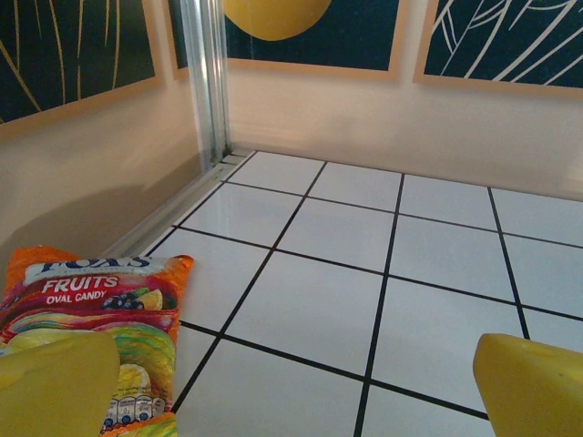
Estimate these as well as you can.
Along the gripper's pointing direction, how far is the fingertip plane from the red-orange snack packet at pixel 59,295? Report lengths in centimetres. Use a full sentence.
To be level with the red-orange snack packet at pixel 59,295, the gripper must still advance 10.8 cm.
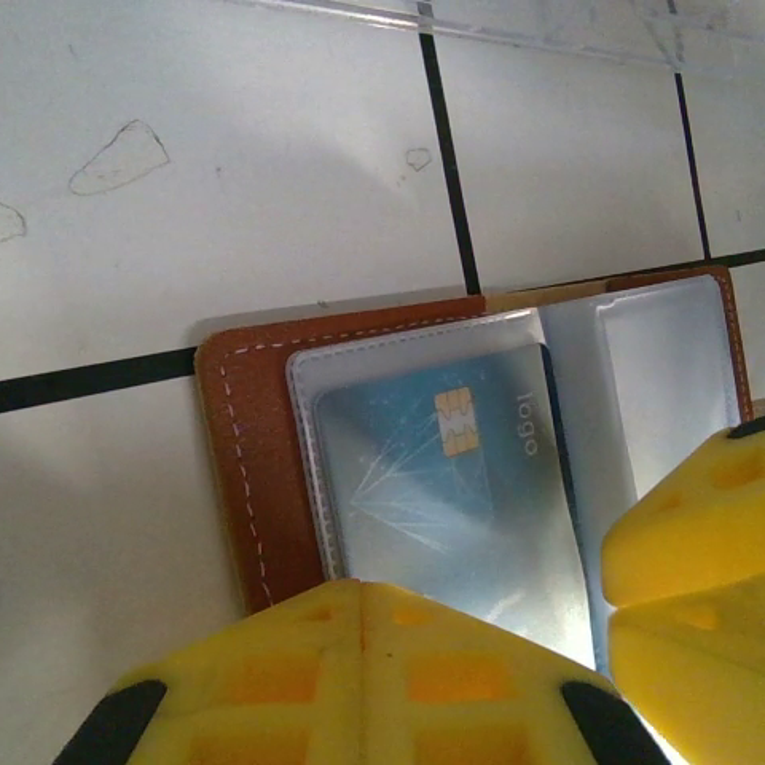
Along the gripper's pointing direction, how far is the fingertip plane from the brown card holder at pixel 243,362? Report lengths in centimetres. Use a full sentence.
To be level with the brown card holder at pixel 243,362, the gripper must still advance 1.6 cm.
